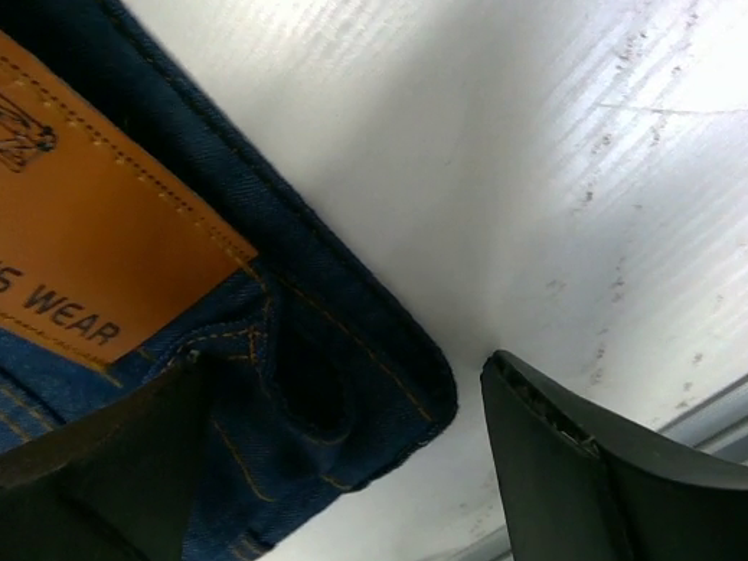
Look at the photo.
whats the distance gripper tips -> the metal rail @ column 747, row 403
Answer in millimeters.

107 mm

